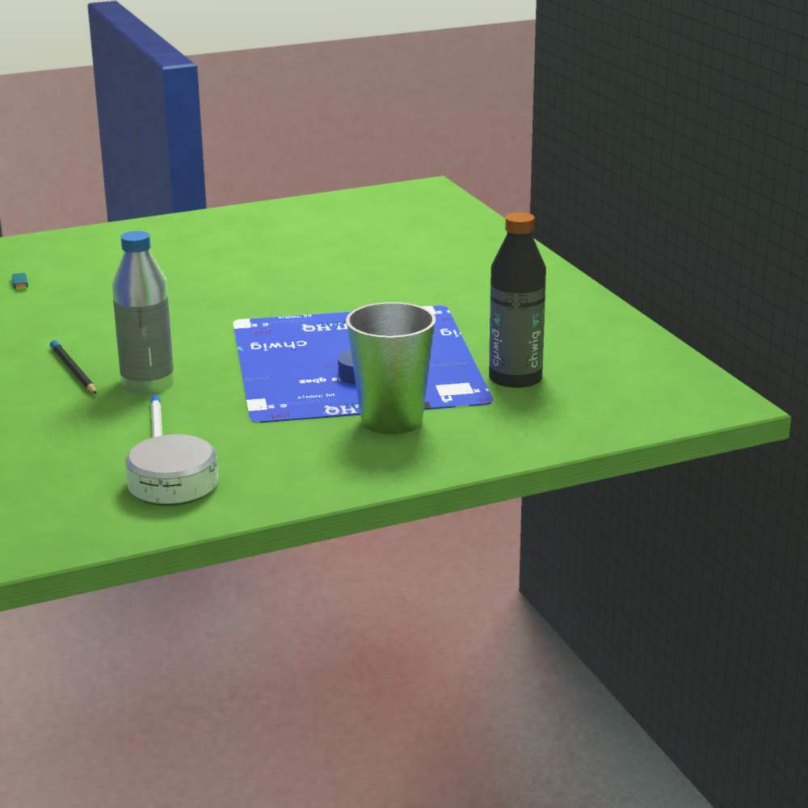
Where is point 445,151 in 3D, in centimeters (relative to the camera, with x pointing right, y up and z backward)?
(13.2, 80.3, -505.4)

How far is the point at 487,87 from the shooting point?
5.750 meters

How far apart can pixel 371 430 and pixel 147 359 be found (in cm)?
25.7

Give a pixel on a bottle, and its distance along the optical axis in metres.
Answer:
(142, 318), 1.647 metres

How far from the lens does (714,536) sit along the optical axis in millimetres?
2107

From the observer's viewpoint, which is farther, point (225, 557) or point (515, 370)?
point (515, 370)

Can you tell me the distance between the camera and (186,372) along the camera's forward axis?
1.735 meters

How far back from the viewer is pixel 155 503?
1467 millimetres

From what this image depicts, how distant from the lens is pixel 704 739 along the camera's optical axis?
87.81 inches

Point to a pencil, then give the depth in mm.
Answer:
[156, 416], 1617 mm

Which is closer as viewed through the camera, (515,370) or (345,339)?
(515,370)

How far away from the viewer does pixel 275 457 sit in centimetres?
155.4

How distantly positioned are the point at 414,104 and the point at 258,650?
330.6 centimetres

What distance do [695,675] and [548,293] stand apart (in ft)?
2.082

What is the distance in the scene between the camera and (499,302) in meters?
1.659

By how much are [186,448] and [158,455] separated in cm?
2.7

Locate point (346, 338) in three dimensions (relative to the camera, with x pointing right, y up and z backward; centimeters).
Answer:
(-6.6, 7.5, -181.0)

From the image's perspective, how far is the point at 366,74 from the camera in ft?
19.450

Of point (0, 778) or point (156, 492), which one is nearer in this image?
point (156, 492)
